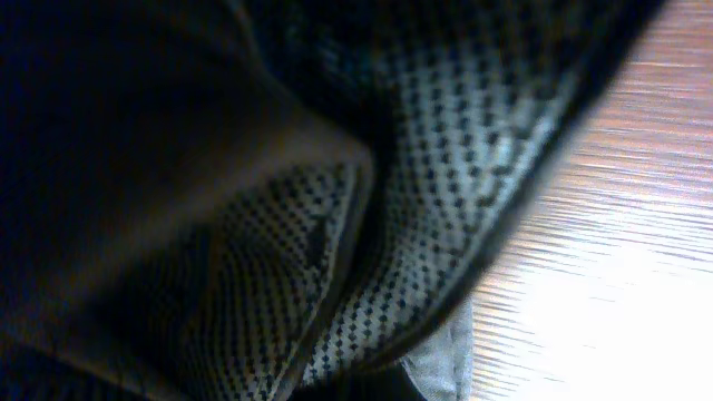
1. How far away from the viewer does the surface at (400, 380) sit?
6 cm
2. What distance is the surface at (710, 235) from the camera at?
8 cm
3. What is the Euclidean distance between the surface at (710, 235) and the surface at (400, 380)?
8 cm
